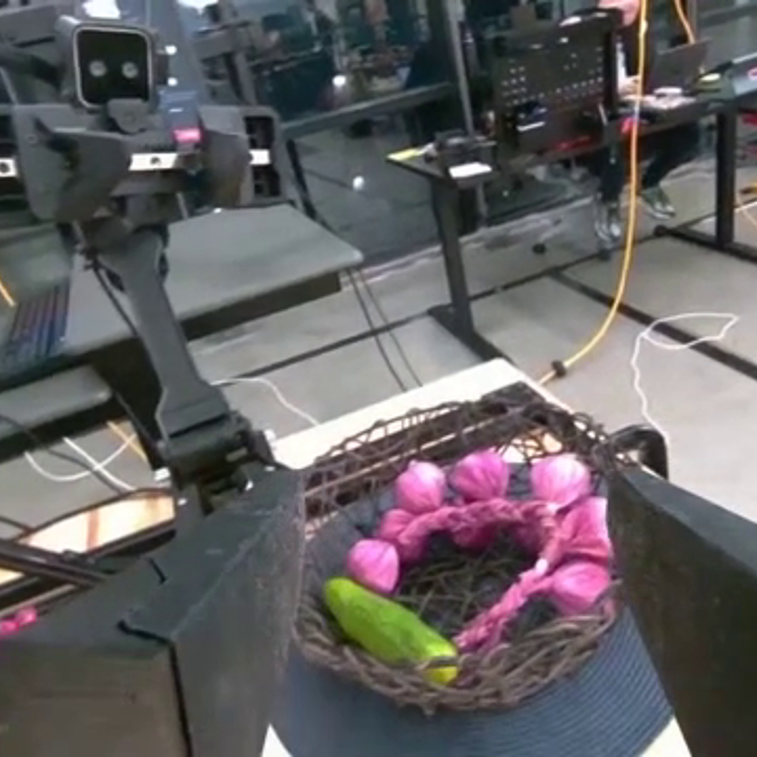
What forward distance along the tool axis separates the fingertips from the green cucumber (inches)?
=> Estimated 11.9 in.
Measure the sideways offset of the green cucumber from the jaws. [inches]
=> Roughly 0.9 in to the left.
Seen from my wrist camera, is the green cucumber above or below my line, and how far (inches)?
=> Shift 11.3 in down to line up.
